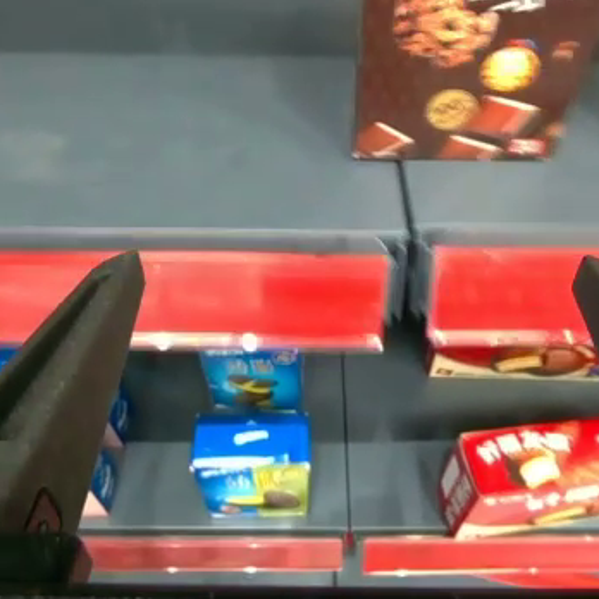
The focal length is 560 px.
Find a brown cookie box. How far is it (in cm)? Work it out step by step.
Pixel: (474, 66)
Endpoints: (357, 69), (586, 69)
Apparent size = 586 - 357 = 229 px
Real size ≈ 9.1 cm
Depth = focal length × real size / apparent size = 560 × 9.1 / 229 = 22.3 cm
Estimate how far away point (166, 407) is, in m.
0.62
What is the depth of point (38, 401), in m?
0.08
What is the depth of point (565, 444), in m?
0.49
